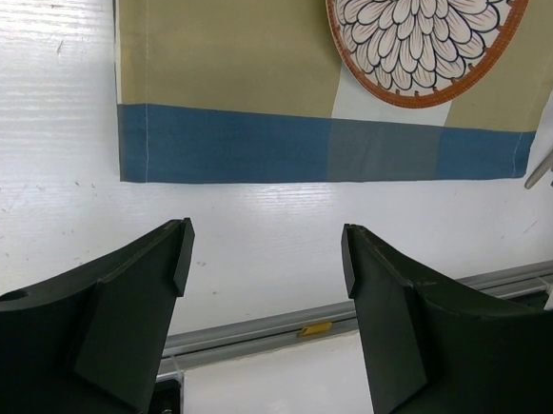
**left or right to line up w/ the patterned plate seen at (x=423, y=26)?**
right

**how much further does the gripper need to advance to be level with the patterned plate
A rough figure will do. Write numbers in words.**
twenty-four centimetres

